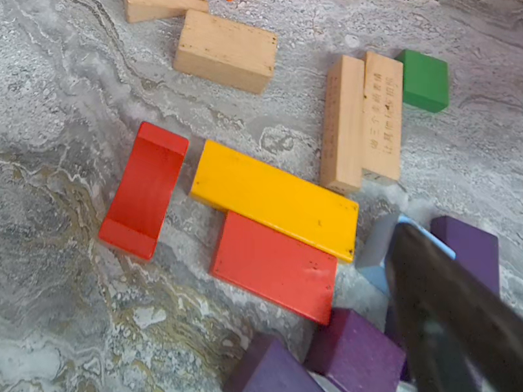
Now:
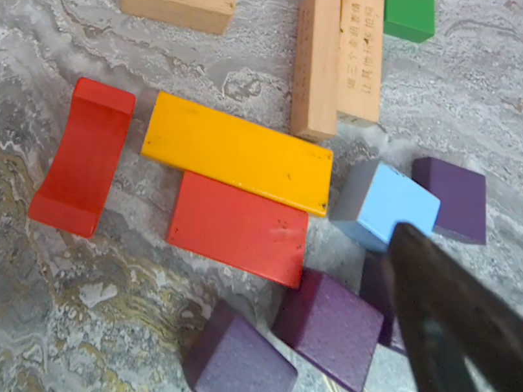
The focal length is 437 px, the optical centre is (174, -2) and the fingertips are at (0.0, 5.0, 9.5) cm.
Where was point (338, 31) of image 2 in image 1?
[362, 97]
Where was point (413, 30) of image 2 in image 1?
[430, 100]
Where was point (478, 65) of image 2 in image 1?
[489, 136]
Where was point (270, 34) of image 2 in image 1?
[301, 96]
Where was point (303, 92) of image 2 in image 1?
[332, 149]
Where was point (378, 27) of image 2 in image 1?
[398, 96]
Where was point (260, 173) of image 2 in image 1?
[294, 218]
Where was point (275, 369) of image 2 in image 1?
[308, 390]
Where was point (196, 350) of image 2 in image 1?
[235, 376]
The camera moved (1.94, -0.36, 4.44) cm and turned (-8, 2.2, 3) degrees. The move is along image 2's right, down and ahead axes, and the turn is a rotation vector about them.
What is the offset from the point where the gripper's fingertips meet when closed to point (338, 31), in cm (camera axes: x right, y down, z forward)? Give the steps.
Same point in image 1: (362, 97)
Lens distortion: small
With the camera's turn undone = (362, 97) rotated by (8, -2.2, -3) degrees = (342, 24)
Shift in y = 24 - 31 = -7 px, too small to triangulate
Depth: about 23.0 cm
Right of the camera: about 8.7 cm
Down from the camera: about 1.6 cm
Offset = (right, down, depth) - fingertips = (8.7, 1.6, 23.0) - (0.0, 5.0, 9.5) = (8.7, -3.4, 13.5) cm
Would the fingertips close on that exact spot? no
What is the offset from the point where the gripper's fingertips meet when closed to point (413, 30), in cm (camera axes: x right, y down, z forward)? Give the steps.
Same point in image 1: (430, 100)
Lens distortion: small
With the camera's turn undone = (430, 100) rotated by (8, -2.2, -3) degrees = (406, 23)
Shift in x = 406 - 413 = -7 px, too small to triangulate
Depth: about 24.7 cm
Right of the camera = (x - centre x) * depth / focal length = (413 - 174) * 24.7 / 437 = 13.5 cm
Down from the camera = (y - centre y) * depth / focal length = (30 - (-2)) * 24.7 / 437 = 1.8 cm
Offset = (right, down, depth) - fingertips = (13.5, 1.8, 24.7) - (0.0, 5.0, 9.5) = (13.5, -3.2, 15.2) cm
Would the fingertips close on that exact spot? no
